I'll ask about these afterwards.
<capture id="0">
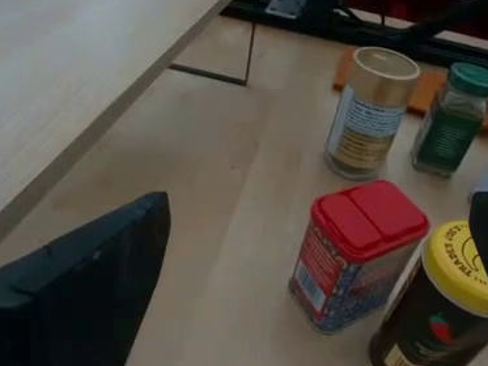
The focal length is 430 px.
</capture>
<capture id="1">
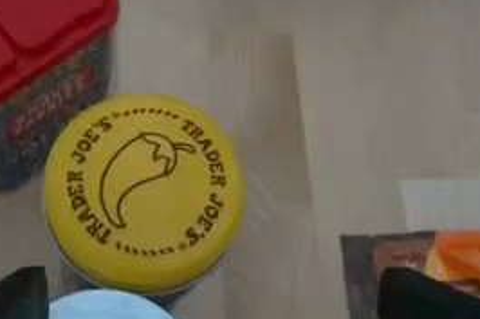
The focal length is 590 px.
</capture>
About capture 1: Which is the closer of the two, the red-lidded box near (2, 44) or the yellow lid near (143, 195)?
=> the yellow lid
